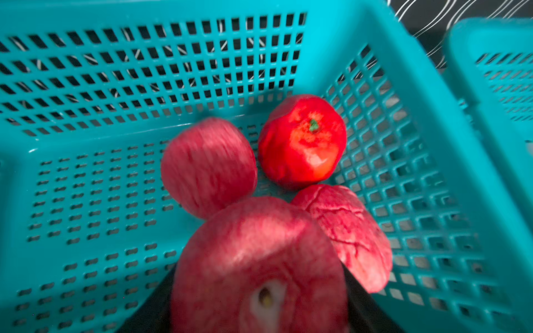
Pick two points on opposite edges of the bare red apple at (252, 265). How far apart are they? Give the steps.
Real span ≈ 5.7 cm
Edge pixels: (177, 265), (341, 265)
Span in pixels = 341 - 177 = 164 px
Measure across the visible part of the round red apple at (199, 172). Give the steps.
Real span ≈ 6.3 cm
Edge pixels: (167, 190), (249, 145)
Span in pixels = √((249 - 167)² + (190 - 145)²) = 94 px
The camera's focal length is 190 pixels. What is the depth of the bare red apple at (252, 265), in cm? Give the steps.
Distance from the camera = focal length × real span / span in pixels = 190 × 5.7 / 164 = 6.6 cm
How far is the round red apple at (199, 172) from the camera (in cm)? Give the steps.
Distance from the camera = focal length × real span / span in pixels = 190 × 6.3 / 94 = 12.7 cm
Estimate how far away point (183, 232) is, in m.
0.161
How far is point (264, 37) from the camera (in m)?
0.148
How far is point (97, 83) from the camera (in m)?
0.140
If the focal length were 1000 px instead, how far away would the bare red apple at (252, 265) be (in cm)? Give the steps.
Distance from the camera = focal length × real span / span in pixels = 1000 × 5.7 / 164 = 34.8 cm
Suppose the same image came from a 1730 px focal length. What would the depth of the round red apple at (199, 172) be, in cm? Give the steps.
Distance from the camera = focal length × real span / span in pixels = 1730 × 6.3 / 94 = 115.9 cm
